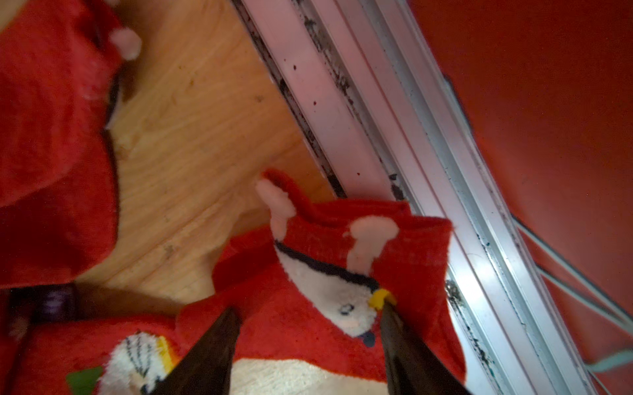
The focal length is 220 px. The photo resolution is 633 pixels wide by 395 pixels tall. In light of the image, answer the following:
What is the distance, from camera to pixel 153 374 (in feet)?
0.385

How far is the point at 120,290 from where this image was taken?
4.73 inches

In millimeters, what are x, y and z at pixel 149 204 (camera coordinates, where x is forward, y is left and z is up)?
(113, 82, -6)

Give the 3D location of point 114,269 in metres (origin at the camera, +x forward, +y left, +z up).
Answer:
(0.119, 0.105, -0.038)

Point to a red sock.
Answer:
(410, 246)

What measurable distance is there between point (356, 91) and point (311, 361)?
4.98 inches

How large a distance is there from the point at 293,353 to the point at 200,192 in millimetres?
84

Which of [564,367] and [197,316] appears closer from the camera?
[197,316]

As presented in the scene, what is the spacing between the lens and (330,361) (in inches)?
4.03

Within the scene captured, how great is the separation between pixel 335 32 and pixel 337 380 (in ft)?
0.548

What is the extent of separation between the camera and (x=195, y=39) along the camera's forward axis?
0.102 meters

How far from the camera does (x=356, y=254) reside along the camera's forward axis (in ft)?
0.252

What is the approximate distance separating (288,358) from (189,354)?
52mm

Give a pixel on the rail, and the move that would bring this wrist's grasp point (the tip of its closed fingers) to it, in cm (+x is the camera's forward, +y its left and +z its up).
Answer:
(342,102), offset (1.9, -1.6, 9.4)

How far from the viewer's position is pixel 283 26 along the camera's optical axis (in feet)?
0.361

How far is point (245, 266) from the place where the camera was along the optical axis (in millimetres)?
103

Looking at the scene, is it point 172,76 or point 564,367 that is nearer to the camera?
point 172,76

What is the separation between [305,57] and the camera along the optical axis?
0.366 ft
